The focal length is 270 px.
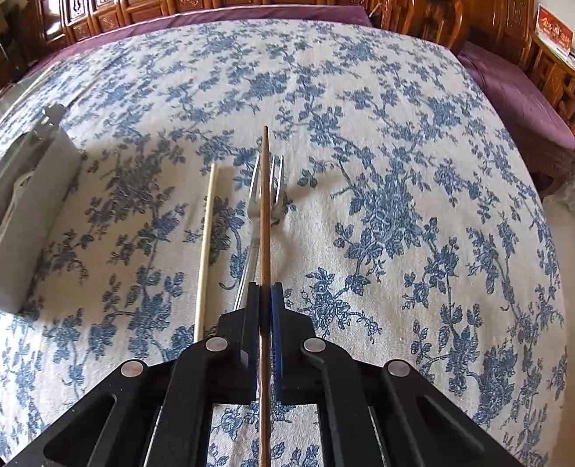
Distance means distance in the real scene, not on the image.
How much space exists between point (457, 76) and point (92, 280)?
578 mm

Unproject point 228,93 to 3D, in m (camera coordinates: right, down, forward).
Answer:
(-0.069, -0.167, 0.286)

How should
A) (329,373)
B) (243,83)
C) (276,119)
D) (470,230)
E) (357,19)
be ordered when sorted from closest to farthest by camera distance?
(329,373)
(470,230)
(276,119)
(243,83)
(357,19)

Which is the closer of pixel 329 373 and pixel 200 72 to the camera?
pixel 329 373

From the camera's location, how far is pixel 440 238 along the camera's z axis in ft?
0.65

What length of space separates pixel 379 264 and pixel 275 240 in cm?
7.9

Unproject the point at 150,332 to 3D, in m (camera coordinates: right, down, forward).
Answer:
(-0.094, 0.070, 0.163)

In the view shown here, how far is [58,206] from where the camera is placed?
0.678 ft

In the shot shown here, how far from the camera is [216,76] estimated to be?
0.31 metres

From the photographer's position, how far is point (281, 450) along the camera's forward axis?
0.13m

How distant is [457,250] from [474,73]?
66.9cm

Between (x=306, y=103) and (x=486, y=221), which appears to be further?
(x=306, y=103)

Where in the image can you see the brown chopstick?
[264,210]

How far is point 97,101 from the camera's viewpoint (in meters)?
0.30

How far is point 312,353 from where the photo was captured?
7.8cm

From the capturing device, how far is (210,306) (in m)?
0.17

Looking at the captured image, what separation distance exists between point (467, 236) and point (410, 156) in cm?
9.5

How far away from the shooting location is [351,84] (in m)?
0.30

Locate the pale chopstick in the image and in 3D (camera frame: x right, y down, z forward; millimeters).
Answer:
[206,245], at (-59, 9, 191)
